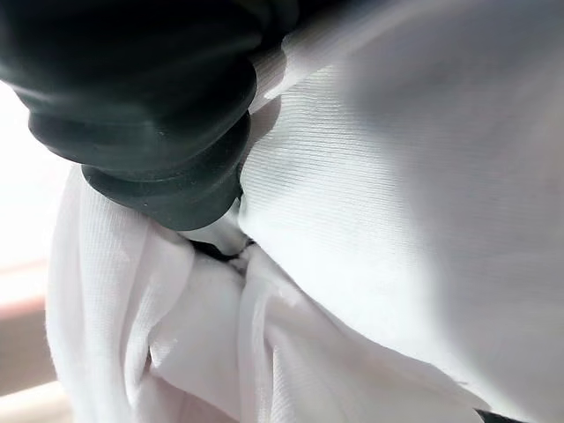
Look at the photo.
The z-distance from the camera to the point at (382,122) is 6 centimetres.
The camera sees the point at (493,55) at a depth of 6 centimetres.
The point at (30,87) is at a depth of 5 centimetres.
